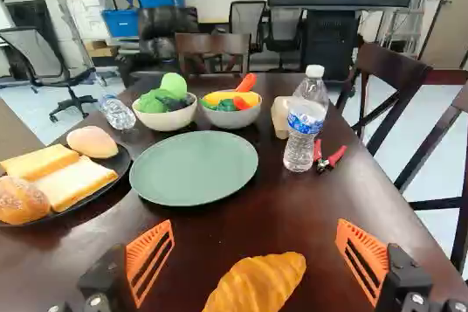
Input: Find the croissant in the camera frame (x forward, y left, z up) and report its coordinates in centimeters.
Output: [21.0, 0.2, -10.8]
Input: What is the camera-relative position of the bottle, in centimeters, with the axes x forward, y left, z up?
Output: [53.2, 34.5, 17.1]
